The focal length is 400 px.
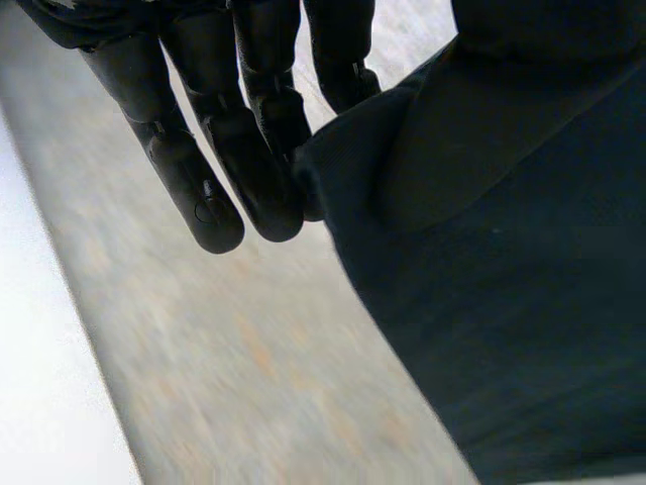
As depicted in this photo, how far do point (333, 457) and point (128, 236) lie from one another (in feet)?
1.68

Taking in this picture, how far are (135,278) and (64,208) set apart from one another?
0.24 m

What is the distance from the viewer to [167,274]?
0.67 m

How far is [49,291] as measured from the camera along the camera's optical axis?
66.3cm

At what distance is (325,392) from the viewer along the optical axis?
1.799 ft

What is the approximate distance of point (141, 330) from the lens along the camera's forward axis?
0.64 metres

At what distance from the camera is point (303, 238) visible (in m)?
0.65

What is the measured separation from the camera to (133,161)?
784 millimetres

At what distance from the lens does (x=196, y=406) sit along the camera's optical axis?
1.880 ft

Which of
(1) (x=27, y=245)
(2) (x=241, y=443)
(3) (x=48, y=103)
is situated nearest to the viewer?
(2) (x=241, y=443)

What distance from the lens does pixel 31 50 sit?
0.98 metres

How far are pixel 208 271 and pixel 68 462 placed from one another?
312 millimetres

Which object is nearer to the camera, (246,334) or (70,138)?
(246,334)

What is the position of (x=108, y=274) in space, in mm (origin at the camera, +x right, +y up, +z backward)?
(-382, -50, -698)

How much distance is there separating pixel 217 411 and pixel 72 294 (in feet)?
1.16

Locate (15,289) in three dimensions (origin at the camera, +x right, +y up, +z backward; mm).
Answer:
(-485, -69, -618)

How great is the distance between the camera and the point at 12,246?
2.192 feet

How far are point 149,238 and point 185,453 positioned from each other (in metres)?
0.36

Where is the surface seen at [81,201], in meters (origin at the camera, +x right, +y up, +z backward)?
(-0.477, 0.087, -0.773)

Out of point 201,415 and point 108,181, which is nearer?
point 201,415

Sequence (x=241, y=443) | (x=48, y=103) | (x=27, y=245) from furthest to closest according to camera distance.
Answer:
(x=48, y=103) > (x=27, y=245) > (x=241, y=443)

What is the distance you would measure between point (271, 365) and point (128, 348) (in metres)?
0.24

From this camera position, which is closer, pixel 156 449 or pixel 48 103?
pixel 156 449
